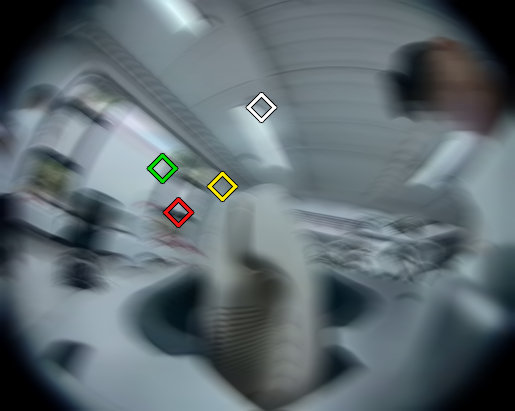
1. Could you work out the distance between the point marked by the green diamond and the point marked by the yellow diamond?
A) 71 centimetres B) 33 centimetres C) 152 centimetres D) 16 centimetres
C
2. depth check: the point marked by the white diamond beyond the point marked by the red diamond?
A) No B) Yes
A
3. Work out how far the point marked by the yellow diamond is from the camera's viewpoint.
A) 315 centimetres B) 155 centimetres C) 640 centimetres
A
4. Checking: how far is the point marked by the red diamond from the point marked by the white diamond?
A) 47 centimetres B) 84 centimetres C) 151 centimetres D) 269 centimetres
D
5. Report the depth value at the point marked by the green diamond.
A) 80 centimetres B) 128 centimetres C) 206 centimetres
C
